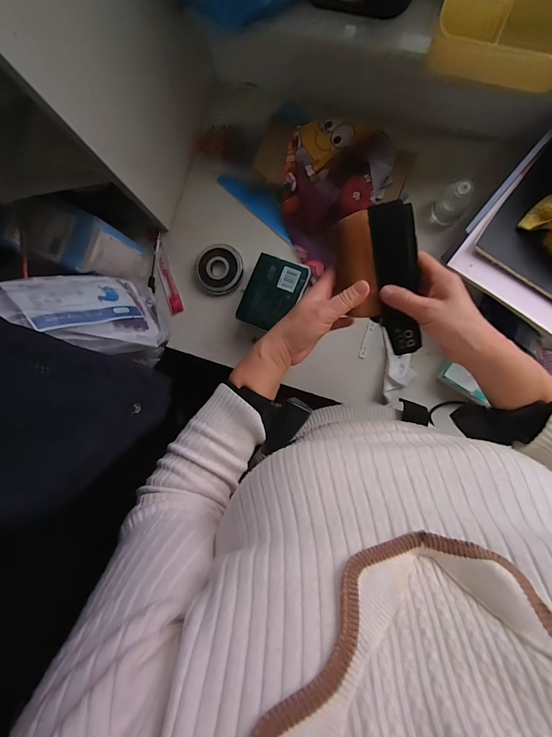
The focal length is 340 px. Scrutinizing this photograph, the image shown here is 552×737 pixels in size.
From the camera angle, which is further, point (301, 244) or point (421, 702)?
point (301, 244)

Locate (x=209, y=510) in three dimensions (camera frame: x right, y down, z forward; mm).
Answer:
(-64, 137, 326)

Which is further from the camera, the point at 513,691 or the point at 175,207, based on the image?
the point at 175,207

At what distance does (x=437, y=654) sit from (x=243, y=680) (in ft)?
0.292

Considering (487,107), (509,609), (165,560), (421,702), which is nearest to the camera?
(421,702)

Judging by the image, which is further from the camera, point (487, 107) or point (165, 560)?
point (487, 107)

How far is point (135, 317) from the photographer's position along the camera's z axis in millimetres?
418

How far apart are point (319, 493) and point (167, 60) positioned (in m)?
0.669

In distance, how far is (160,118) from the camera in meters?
0.550

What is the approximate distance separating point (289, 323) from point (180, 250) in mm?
364

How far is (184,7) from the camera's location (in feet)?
1.585

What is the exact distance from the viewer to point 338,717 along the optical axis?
0.138 meters

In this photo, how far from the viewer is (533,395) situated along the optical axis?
32.5cm

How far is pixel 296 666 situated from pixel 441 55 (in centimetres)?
63.3

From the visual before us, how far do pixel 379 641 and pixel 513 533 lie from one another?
102mm

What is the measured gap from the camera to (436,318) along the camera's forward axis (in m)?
0.348

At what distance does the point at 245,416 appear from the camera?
1.170 ft

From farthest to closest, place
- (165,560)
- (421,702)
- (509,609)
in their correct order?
1. (165,560)
2. (509,609)
3. (421,702)

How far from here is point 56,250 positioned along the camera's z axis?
528 millimetres

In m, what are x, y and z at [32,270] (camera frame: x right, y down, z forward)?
(-0.387, -0.156, 0.536)

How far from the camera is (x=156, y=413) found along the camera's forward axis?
0.333m

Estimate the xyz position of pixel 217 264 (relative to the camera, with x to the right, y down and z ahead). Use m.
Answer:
(-0.107, -0.188, 0.612)

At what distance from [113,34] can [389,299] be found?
0.513 meters
